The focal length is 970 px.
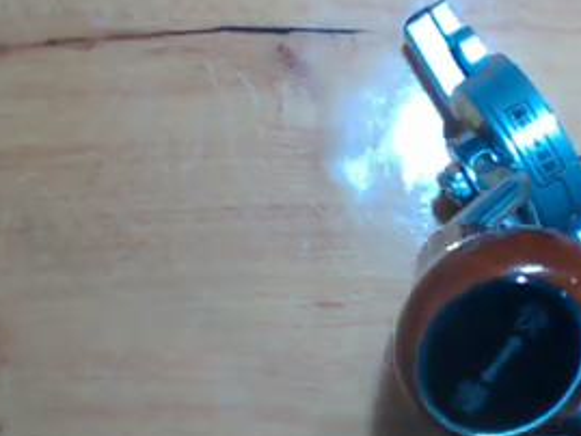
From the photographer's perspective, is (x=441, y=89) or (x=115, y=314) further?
(x=115, y=314)

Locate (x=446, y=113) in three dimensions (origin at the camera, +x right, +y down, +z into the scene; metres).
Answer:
(0.072, -0.048, 0.448)

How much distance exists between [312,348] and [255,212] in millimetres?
68

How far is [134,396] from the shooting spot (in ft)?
1.493

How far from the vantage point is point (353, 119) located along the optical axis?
1.484ft

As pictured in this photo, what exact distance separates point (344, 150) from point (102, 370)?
15.1 cm

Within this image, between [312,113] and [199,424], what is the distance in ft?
0.499

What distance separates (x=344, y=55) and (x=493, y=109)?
0.106 m

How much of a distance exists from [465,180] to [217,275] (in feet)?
0.425

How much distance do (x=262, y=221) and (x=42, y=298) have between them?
4.24 inches

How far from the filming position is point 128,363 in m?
0.456

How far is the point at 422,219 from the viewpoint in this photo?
0.446m

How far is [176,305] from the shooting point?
1.495 ft

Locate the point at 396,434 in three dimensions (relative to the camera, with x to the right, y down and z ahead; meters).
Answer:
(0.048, 0.099, 0.442)

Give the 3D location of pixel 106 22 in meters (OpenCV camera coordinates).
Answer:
(-0.085, -0.091, 0.467)

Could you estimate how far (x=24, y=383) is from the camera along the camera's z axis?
0.461 m

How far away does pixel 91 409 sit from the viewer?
457 millimetres

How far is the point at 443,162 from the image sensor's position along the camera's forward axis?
44.7 centimetres

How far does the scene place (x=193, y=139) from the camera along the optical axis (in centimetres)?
45.9
